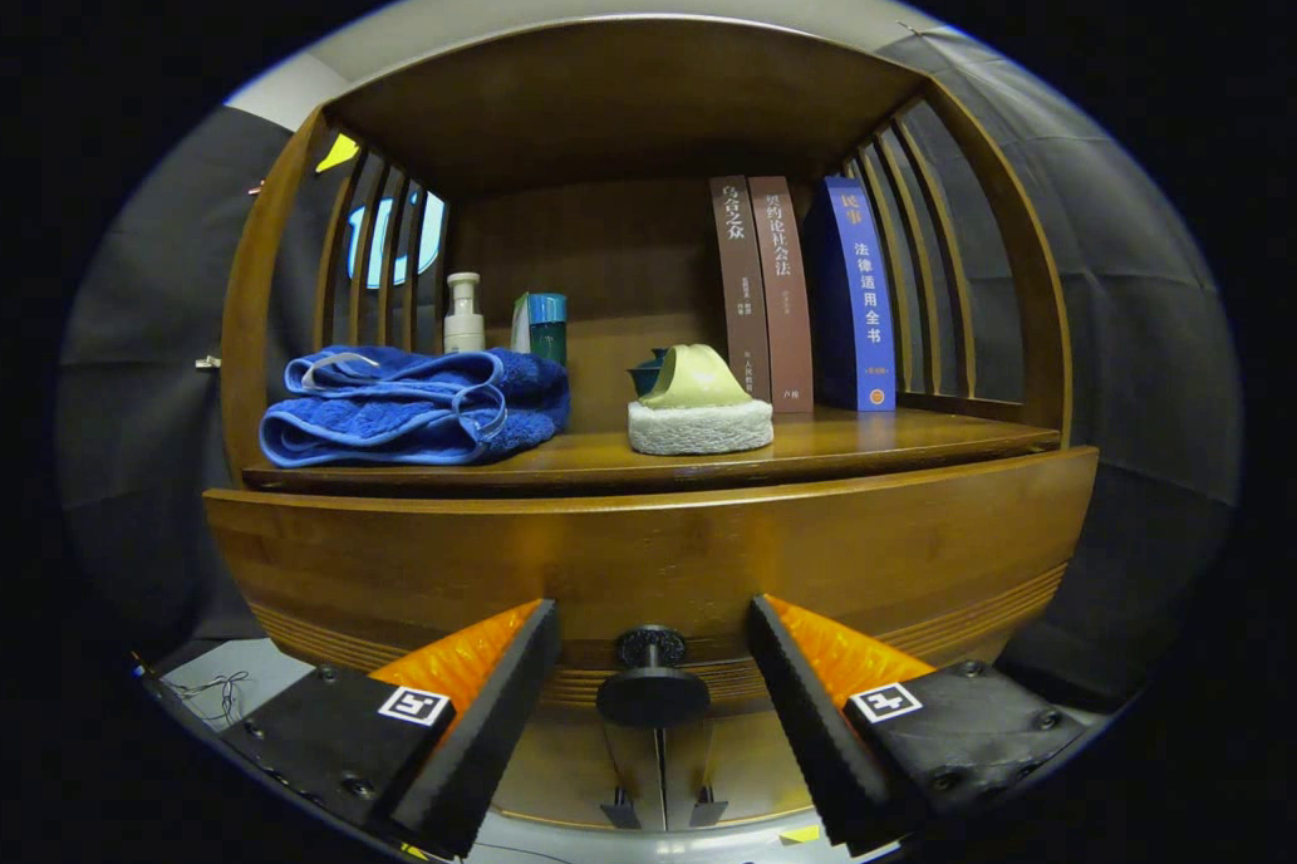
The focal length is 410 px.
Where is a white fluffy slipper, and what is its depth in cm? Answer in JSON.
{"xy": [697, 430], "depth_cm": 18.3}
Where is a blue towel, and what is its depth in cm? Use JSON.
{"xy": [396, 407], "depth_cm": 18.1}
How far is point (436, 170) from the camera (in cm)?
33.5
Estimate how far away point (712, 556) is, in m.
0.13
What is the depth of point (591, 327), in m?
0.49
